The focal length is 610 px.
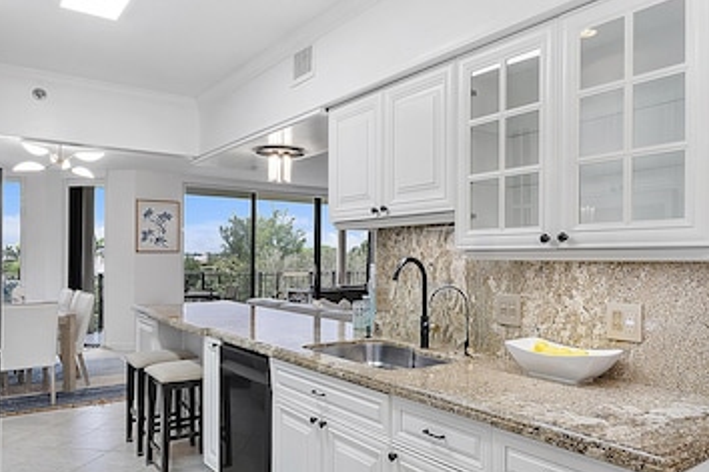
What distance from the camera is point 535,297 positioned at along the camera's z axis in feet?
8.10

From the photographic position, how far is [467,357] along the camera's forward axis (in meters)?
2.60

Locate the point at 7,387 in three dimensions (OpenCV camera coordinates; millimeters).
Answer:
(-3304, 1459, 5995)

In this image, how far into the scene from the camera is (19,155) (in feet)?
18.6

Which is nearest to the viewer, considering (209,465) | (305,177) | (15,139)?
(209,465)

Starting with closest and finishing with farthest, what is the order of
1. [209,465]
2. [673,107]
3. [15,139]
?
[673,107] < [209,465] < [15,139]

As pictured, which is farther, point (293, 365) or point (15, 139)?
point (15, 139)

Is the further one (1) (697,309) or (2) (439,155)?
(2) (439,155)

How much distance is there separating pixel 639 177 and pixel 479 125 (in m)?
0.71

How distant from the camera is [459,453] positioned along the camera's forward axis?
1792 millimetres

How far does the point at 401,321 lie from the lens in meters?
3.27

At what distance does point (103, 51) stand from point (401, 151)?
2.19 m

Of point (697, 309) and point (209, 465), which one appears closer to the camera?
point (697, 309)

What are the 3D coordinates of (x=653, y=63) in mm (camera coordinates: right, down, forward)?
(875, -502, 1751)

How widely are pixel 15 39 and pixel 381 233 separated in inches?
94.3

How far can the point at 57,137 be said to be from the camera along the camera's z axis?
4414 millimetres

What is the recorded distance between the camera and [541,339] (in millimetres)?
2366

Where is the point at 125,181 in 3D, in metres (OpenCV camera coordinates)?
(-2.79, -0.66, 7.75)

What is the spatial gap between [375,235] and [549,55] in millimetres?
1689

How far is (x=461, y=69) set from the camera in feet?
7.97

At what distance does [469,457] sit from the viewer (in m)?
1.76

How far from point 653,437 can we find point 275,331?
2.32m

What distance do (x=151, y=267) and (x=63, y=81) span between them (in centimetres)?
376
